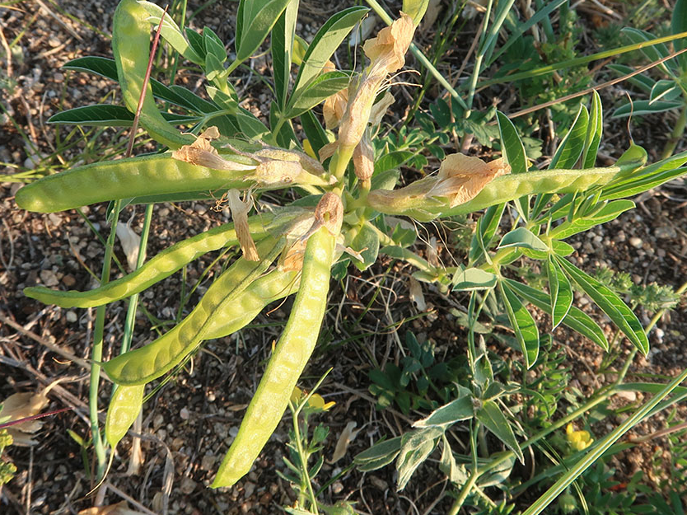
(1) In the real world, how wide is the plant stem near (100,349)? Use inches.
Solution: The plant stem near (100,349): about 0.1 inches.
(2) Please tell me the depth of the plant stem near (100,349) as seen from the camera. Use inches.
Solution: About 7.7 inches.
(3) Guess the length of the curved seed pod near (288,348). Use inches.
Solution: I'd guess 2.2 inches.
